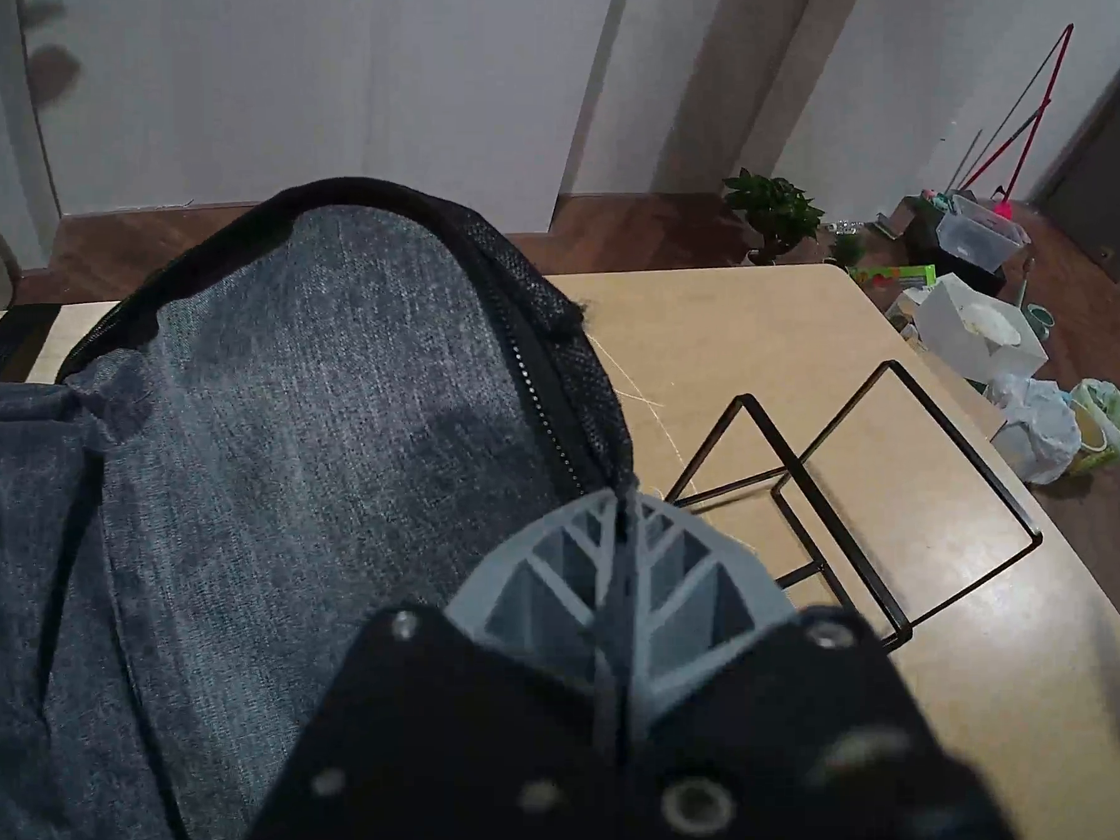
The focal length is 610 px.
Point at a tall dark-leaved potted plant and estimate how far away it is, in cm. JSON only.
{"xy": [775, 207], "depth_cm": 189.7}
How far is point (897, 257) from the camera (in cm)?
243.4
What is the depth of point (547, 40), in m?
1.409
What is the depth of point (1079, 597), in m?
0.434
